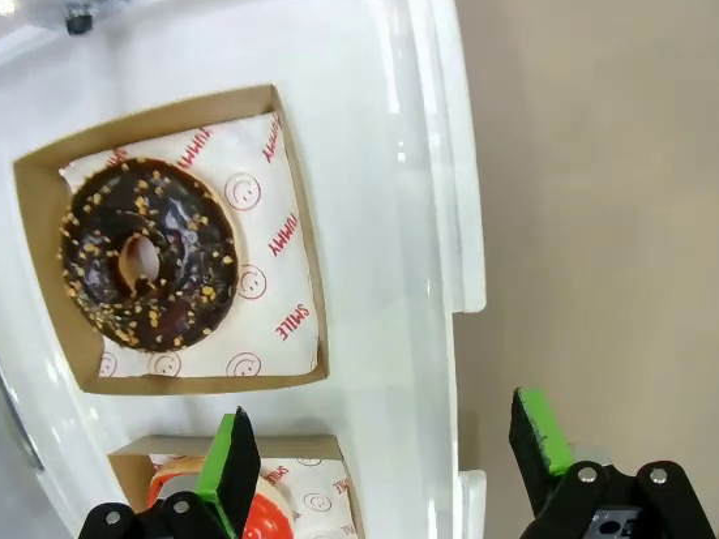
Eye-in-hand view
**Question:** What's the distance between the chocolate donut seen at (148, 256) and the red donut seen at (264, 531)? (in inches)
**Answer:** 6.7

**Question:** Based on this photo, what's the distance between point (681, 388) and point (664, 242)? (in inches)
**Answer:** 4.0

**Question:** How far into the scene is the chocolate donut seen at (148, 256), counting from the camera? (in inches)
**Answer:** 8.2

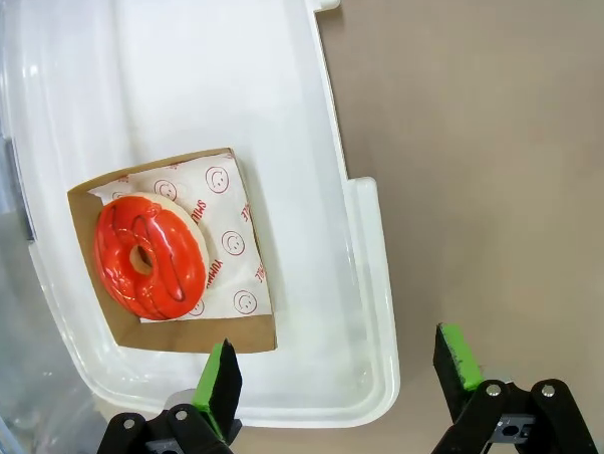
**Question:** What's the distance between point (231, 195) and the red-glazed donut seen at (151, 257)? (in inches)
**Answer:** 2.7

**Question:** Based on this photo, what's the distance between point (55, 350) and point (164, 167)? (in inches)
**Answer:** 9.5

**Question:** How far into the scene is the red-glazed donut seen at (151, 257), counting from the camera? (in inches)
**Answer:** 8.9

